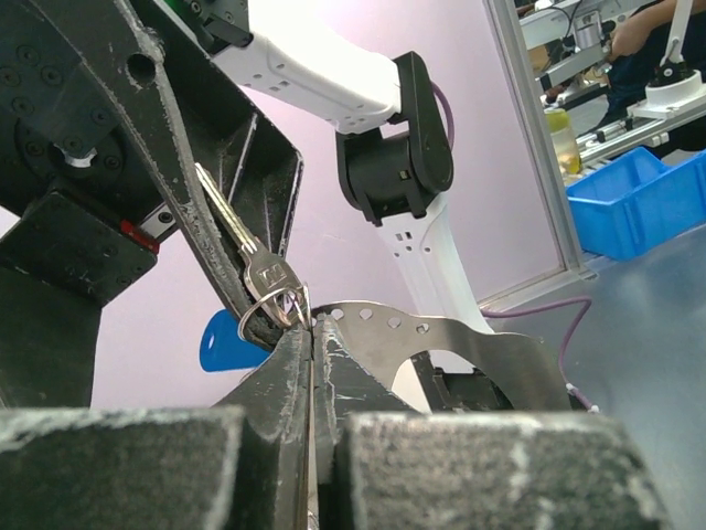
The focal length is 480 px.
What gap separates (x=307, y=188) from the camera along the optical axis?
2.563 feet

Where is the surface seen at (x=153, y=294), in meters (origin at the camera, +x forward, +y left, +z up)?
(0.820, 0.356, -0.052)

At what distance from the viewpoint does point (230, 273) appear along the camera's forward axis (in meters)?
0.12

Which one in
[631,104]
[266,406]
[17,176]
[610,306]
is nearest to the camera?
[266,406]

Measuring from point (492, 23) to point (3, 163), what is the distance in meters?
0.72

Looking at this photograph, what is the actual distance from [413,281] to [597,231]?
0.49 m

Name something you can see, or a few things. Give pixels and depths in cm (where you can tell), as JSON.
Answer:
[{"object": "slim silver key", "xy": [243, 234], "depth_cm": 13.5}, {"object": "keyring", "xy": [268, 274]}, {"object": "brushed grey bench", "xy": [686, 331], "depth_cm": 64.2}, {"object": "glossy blue plastic bin", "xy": [653, 199], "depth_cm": 77.9}]

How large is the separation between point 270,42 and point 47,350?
0.22 m

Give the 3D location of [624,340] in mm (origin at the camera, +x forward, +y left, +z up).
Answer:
(669, -368, -103)

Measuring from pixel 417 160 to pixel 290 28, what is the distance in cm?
15.3

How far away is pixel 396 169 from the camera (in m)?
0.42

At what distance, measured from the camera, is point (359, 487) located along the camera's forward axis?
31mm

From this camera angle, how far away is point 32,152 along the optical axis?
0.548 ft

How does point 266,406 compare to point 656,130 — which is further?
point 656,130

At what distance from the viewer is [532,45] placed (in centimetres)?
88.5

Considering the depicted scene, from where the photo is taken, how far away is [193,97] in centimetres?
14.9

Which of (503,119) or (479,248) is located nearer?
(503,119)

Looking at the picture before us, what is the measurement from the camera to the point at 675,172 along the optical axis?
773 millimetres
